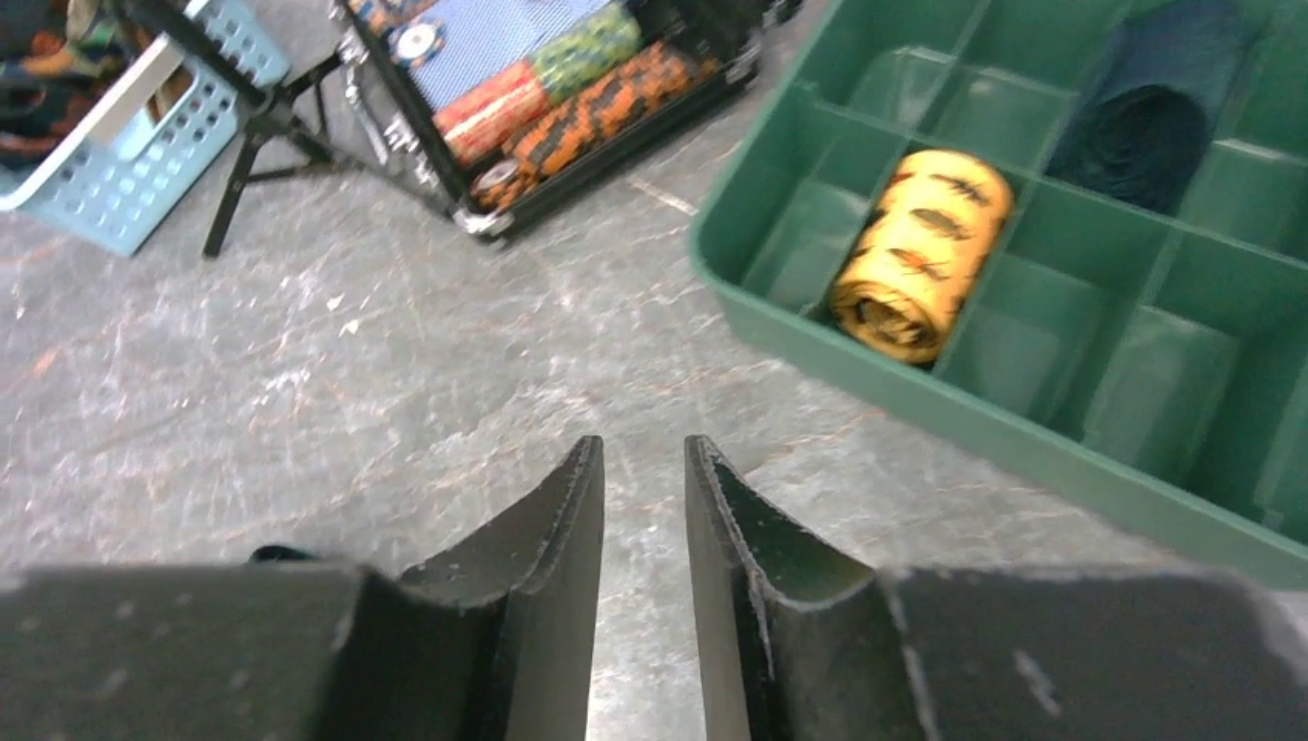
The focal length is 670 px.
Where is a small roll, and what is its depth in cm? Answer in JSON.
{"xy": [901, 289], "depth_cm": 28.0}
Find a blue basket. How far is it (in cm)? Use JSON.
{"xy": [111, 181], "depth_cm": 44.8}
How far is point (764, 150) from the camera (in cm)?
32.7
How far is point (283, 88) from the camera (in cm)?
41.6
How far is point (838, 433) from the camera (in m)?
0.344
